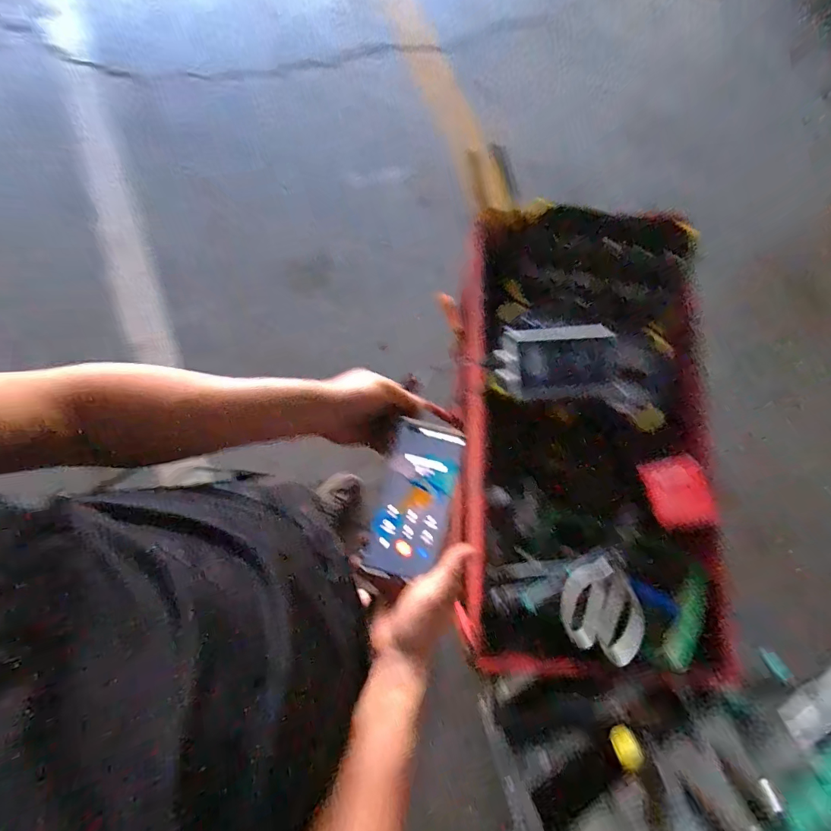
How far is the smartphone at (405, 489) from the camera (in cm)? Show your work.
Opposite edges: (439, 424), (394, 577)
Real size parallel to the image plane ≈ 17.0 cm
Size in pixels = sqrt((439 - 394)^2 + (577 - 424)^2) = 159 px
Focal length ≈ 430 px
Distance = focal length * real size / size in pixels = 430 * 17.0 / 159 = 46.0 cm
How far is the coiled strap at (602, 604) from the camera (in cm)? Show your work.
Opposite edges: (618, 555), (618, 667)
Real size parallel to the image plane ≈ 15.0 cm
Size in pixels = 667 - 555 = 112 px
Distance = focal length * real size / size in pixels = 430 * 15.0 / 112 = 57.6 cm
